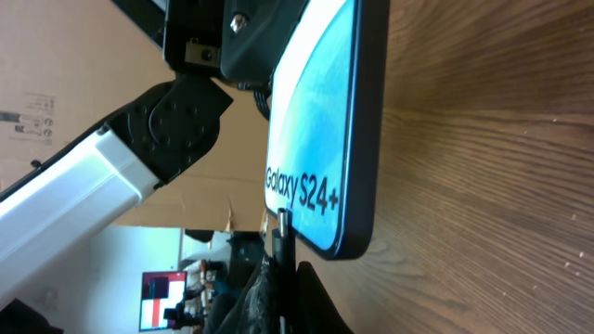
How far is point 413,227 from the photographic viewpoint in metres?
0.318

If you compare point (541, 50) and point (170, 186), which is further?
point (170, 186)

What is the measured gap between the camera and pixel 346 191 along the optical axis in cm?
6.3

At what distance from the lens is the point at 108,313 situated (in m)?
3.209

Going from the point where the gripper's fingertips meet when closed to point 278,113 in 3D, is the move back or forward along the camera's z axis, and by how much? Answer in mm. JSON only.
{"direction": "forward", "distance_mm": 27}

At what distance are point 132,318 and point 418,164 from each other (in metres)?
3.880

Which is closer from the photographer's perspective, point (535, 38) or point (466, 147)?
point (535, 38)

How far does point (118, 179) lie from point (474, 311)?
290 mm

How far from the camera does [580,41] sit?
7.58 inches

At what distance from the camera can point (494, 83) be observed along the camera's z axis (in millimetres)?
245

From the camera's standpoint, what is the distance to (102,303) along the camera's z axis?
320.4 cm

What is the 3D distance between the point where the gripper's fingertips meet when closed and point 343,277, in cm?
37.8

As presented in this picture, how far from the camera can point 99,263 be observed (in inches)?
126.80

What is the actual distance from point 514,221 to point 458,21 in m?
0.189

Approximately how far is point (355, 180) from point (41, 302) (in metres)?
4.247

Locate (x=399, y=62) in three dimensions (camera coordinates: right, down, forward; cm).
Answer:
(12.7, -12.5, 36.4)

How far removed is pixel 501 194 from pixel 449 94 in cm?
10.8

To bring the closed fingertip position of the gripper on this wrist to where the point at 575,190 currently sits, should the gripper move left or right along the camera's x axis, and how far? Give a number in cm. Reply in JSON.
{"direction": "right", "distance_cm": 17.7}

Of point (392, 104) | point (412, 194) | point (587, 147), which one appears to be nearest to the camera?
point (587, 147)

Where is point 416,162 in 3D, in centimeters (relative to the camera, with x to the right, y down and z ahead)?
(13.0, -0.3, 32.2)

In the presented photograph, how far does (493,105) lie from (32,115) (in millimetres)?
831

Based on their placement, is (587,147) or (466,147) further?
(466,147)

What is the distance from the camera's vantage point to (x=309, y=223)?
0.263ft

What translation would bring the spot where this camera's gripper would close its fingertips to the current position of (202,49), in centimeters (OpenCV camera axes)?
(-4.6, -9.3, 5.5)

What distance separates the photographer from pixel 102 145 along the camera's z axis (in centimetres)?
19.2

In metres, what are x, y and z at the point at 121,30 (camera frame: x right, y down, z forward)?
(-0.388, -0.303, 0.669)

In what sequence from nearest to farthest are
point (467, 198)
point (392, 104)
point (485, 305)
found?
point (485, 305), point (467, 198), point (392, 104)
